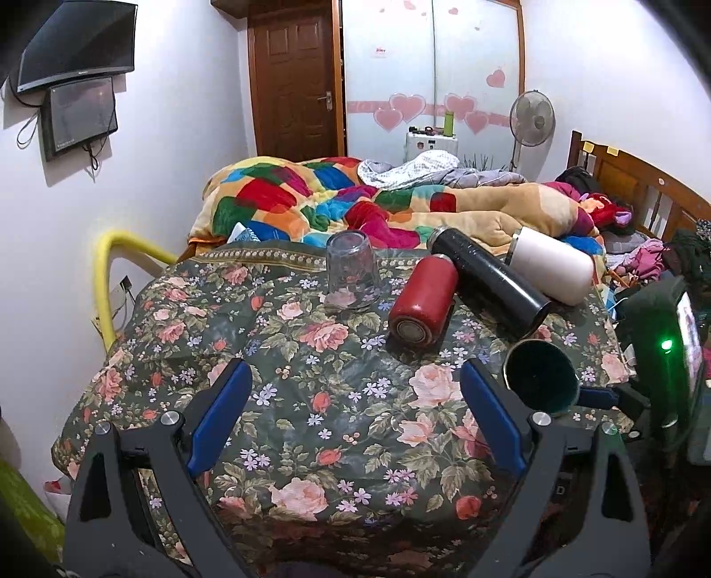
> Which is further off, pixel x=223, y=261 or pixel x=271, y=412?
pixel x=223, y=261
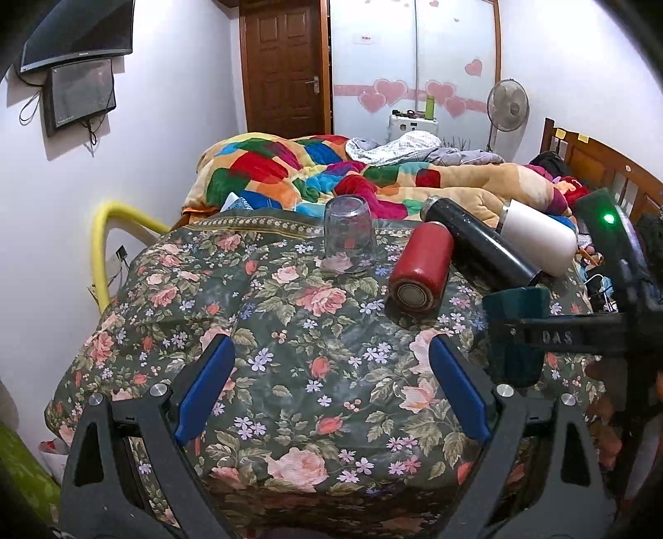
> Which is further off, pixel x=408, y=324 or pixel x=499, y=229?
pixel x=499, y=229
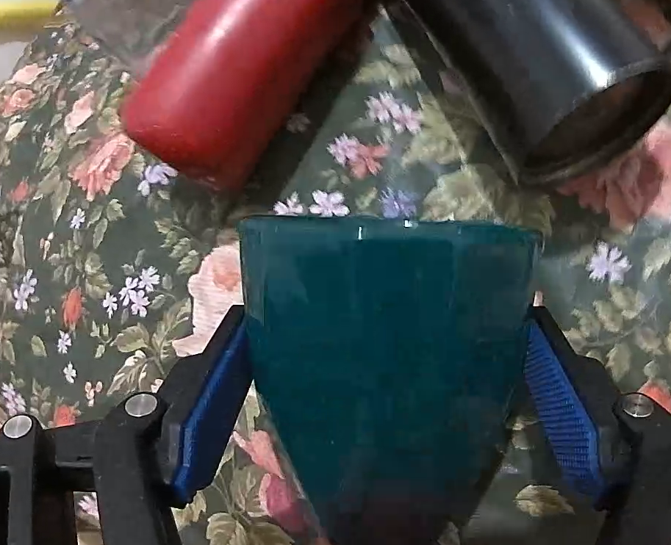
> Which is further off, pixel x=326, y=251 or pixel x=267, y=23?
pixel x=267, y=23
